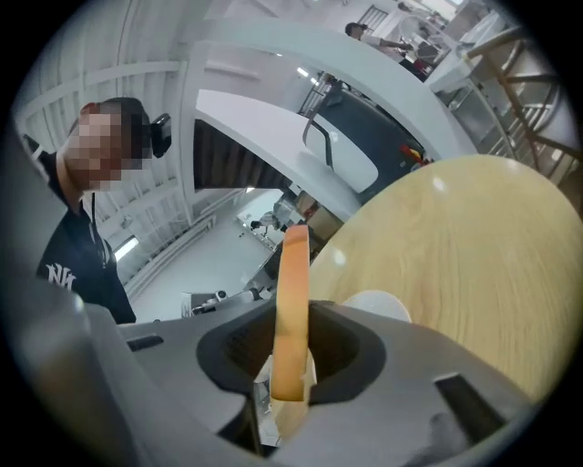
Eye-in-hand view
[INFO] direct distance the surface at column 175, row 286–the surface at column 393, row 181 (feet): 13.0
[INFO] camera range to the surface at column 393, row 181 (feet): 3.0
[INFO] Distance (the surface at column 372, row 192, the surface at column 245, row 148) (feet): 6.8
[INFO] farther from viewpoint the surface at column 372, row 192 vs the surface at column 198, row 189: surface at column 198, row 189
